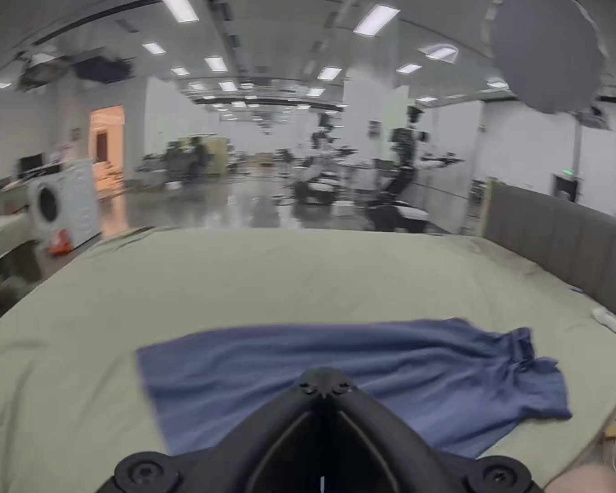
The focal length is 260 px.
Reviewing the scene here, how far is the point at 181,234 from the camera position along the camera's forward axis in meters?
0.997

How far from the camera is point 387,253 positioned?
3.071ft

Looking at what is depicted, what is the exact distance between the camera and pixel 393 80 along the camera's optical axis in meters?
5.541

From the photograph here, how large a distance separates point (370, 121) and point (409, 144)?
154.30 inches

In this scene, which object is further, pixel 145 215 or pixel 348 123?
pixel 348 123

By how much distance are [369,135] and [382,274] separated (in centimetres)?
613.5

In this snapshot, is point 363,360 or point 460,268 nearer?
point 363,360

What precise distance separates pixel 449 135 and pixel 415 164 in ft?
3.289

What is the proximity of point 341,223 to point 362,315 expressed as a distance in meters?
2.806

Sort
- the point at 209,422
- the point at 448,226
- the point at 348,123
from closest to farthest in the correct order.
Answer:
the point at 209,422 < the point at 448,226 < the point at 348,123

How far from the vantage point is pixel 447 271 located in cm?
79.6

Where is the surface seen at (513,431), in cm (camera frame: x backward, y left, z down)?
(-22.4, -29.4, 26.6)

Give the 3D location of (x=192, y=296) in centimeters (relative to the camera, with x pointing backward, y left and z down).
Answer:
(-55.3, 26.9, 11.4)

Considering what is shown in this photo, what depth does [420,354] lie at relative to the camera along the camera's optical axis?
367 mm

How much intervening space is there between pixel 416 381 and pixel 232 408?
0.268m

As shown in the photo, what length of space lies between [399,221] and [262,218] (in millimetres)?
1694

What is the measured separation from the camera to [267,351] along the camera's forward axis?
40.6 centimetres

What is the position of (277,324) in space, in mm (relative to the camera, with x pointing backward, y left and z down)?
(-481, 60, 150)

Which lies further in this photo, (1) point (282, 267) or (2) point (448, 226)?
(2) point (448, 226)

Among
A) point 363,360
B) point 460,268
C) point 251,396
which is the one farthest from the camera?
point 460,268

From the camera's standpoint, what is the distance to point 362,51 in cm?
532.3

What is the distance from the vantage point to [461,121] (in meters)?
2.661

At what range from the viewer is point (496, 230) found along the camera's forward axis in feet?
3.998
